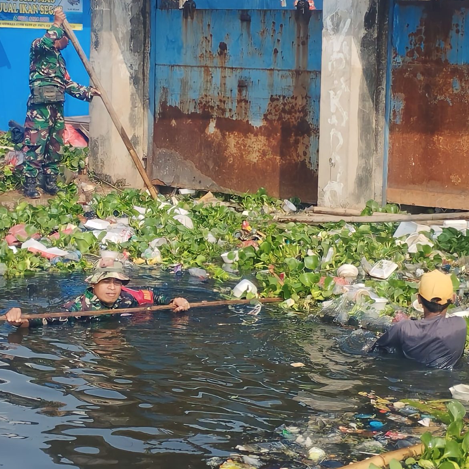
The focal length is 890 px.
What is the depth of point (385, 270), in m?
7.72
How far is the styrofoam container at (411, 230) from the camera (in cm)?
872.7
